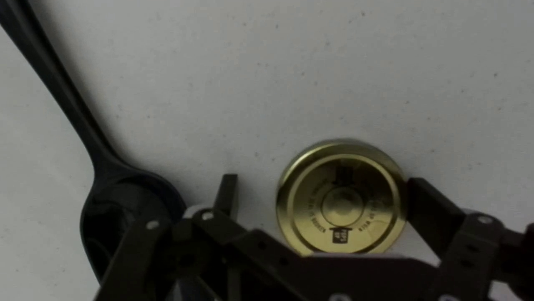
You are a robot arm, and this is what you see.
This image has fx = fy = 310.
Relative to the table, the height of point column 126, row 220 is 1.9 centimeters.
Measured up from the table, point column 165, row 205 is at 1.6 centimeters.
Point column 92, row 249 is 1.9 centimeters above the table.
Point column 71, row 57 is 0.0 centimeters above the table.
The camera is 15.2 centimeters above the table.
